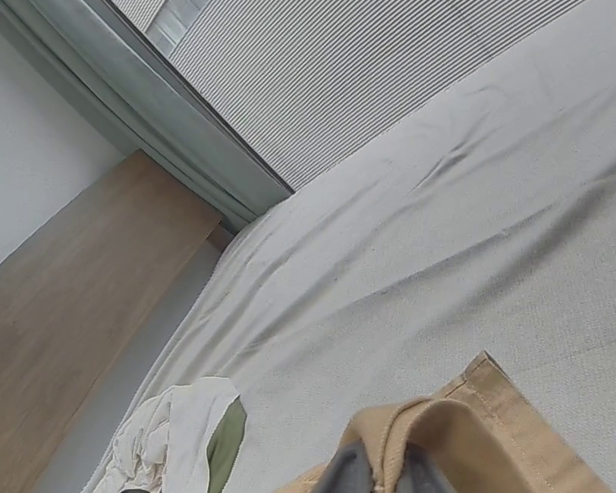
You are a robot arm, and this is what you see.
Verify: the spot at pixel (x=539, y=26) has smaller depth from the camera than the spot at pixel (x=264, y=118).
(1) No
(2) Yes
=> 2
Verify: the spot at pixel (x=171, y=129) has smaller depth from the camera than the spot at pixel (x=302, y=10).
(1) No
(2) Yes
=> 1
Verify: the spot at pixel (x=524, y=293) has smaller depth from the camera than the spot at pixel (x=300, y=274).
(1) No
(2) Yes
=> 2
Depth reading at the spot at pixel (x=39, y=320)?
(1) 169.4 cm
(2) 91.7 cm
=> 2
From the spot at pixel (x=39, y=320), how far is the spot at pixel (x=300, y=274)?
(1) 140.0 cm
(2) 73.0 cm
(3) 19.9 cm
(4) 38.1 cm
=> 2
